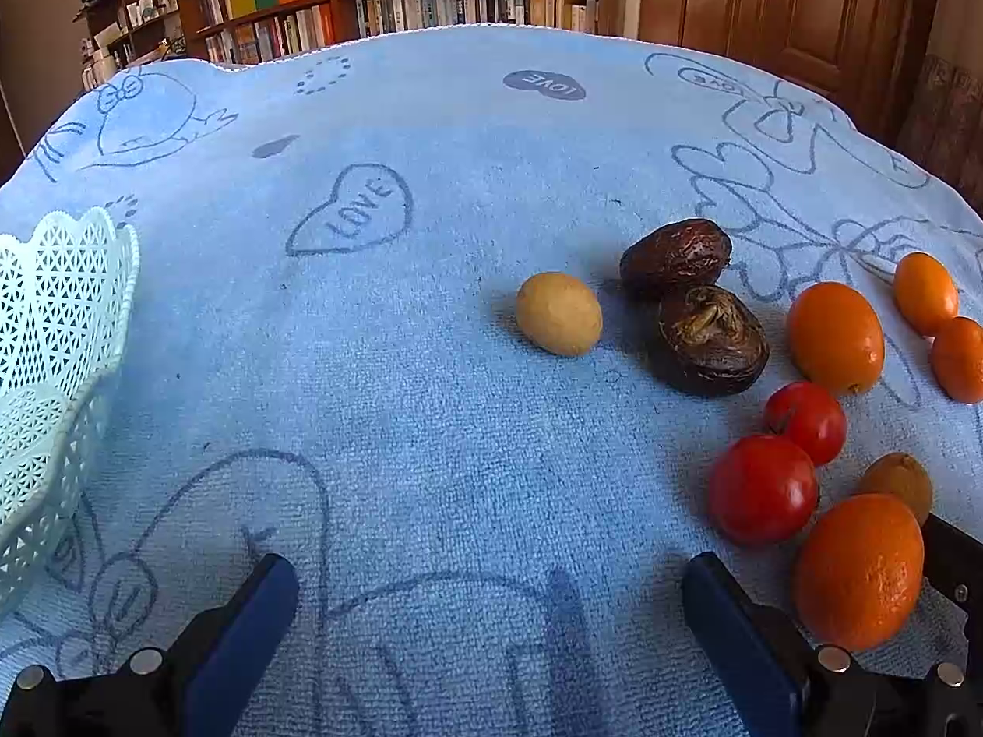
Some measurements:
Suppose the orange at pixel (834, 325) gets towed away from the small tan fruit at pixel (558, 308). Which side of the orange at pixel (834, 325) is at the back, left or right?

left

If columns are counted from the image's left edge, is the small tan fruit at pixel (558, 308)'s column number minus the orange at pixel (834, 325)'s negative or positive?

negative

